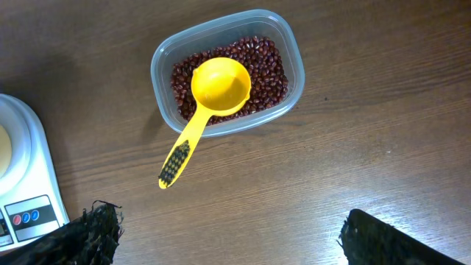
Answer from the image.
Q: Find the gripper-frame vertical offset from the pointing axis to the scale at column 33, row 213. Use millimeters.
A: Go 169 mm down.
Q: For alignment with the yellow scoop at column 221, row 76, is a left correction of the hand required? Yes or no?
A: Yes
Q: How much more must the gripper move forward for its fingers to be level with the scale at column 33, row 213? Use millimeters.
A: 179 mm ahead.
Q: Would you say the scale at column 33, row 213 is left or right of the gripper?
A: Left.
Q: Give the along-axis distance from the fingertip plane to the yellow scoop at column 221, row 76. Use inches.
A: Something like 8.0 in.
